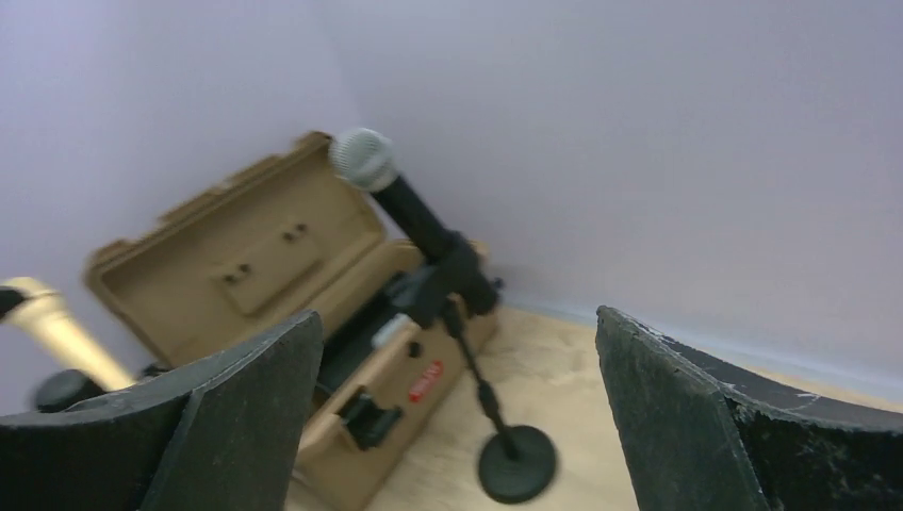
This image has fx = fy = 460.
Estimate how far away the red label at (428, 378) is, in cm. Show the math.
True size ≈ 7.5 cm
Edge pixels: (410, 400), (441, 364)
Apparent size = √((441 - 410)² + (400 - 364)²) = 48 px
Distance = focal length · true size / apparent size = 460 · 7.5 / 48 = 71.9 cm
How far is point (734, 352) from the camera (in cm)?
64.0
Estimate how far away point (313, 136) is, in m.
0.810
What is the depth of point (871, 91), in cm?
39.4
